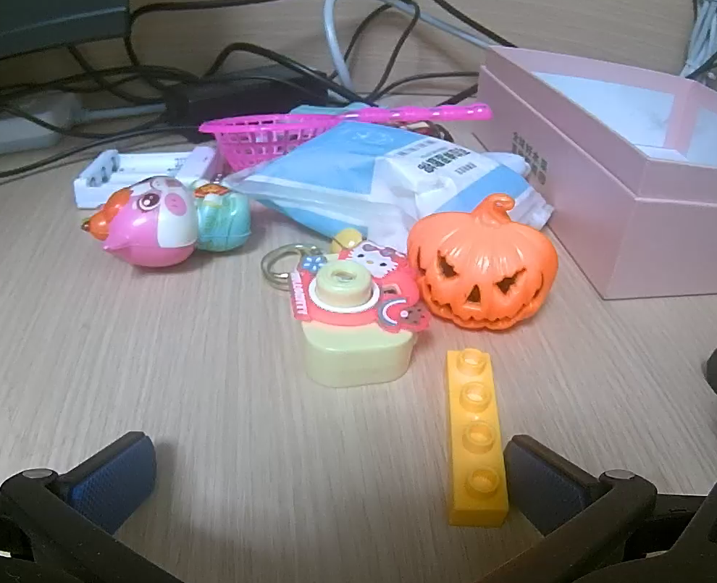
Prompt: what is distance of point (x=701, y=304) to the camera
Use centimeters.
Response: 21.7

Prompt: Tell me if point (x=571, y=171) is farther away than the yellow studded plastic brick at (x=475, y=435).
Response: yes

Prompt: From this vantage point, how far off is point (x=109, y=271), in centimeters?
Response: 21.3

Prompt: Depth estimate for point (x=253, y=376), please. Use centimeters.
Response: 17.0

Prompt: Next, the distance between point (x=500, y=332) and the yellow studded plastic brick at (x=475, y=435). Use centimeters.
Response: 5.8

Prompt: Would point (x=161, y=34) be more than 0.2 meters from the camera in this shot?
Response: yes

